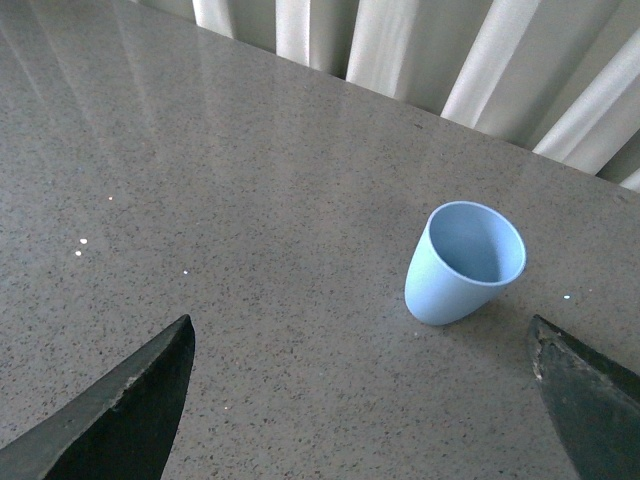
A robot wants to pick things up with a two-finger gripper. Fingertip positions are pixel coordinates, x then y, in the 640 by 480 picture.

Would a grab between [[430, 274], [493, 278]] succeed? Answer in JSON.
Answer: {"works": false, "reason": "too_narrow"}

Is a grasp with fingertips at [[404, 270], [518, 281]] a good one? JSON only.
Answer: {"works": true}

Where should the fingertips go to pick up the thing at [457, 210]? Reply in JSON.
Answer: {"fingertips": [[412, 231], [515, 293]]}

